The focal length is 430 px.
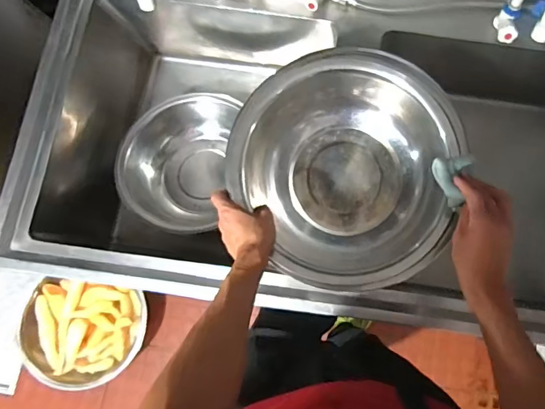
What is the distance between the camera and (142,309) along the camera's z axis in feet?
4.914

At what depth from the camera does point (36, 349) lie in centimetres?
159.2

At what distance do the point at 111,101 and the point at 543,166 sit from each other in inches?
41.53

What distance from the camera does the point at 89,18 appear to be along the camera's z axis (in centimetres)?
92.2

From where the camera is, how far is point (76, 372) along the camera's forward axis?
5.118 feet

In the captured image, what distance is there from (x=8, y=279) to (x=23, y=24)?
0.936 metres

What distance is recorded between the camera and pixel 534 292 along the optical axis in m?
0.957

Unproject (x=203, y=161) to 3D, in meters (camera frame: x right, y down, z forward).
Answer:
(-0.179, -0.125, 1.236)

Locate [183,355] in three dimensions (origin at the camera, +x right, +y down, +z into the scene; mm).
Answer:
(-84, 150, 471)

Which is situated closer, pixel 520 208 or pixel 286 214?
pixel 286 214

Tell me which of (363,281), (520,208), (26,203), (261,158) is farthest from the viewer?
(520,208)

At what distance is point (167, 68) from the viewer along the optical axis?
3.864 feet

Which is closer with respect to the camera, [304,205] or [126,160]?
[304,205]

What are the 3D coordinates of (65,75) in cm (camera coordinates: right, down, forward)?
(-39.7, -25.9, 91.5)

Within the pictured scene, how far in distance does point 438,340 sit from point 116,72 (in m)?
0.890

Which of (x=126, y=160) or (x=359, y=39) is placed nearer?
(x=359, y=39)

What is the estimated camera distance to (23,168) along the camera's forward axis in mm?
882

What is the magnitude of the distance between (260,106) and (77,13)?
19.41 inches

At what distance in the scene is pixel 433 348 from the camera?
76.8 cm

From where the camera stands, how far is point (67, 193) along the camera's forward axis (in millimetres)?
1072

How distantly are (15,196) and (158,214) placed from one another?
0.243 metres

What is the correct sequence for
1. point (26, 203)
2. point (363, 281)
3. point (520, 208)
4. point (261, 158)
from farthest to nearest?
1. point (520, 208)
2. point (26, 203)
3. point (261, 158)
4. point (363, 281)

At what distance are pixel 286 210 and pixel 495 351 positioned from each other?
0.400 meters
